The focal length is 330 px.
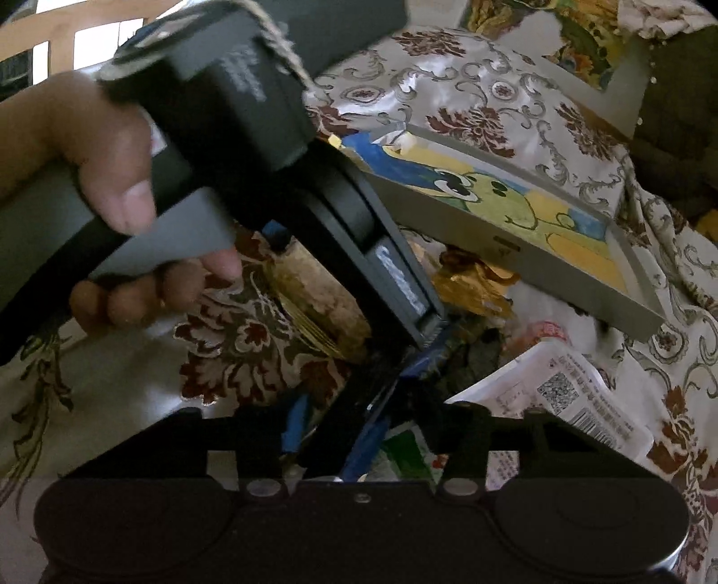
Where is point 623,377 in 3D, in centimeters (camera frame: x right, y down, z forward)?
(21.4, 5.5, 21.1)

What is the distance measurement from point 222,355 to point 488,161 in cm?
44.8

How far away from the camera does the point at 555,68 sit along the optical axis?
74.6cm

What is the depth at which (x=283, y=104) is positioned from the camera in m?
0.07

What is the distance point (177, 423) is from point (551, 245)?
14.92 inches

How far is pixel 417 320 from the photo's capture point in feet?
0.38

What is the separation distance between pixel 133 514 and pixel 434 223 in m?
0.27

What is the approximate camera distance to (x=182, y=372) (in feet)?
0.46

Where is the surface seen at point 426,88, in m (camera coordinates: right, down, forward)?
(0.116, -0.402, 0.506)

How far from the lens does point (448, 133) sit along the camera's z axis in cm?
49.6

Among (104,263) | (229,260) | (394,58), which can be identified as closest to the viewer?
(104,263)

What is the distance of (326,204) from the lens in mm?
92

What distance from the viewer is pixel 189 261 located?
105 mm

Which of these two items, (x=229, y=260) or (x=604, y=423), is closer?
(x=229, y=260)

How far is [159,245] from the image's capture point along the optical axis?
92mm

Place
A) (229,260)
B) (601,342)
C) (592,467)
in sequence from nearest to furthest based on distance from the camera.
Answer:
(592,467), (229,260), (601,342)

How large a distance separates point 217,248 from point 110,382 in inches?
3.30

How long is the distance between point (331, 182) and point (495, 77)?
0.69m

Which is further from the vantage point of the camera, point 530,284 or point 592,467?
point 530,284

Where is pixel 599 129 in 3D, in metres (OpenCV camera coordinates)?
(0.721, -0.550, 0.720)

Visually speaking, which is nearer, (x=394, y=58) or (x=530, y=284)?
(x=530, y=284)

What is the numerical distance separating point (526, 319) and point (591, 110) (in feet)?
3.49

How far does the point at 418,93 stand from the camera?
0.50 meters
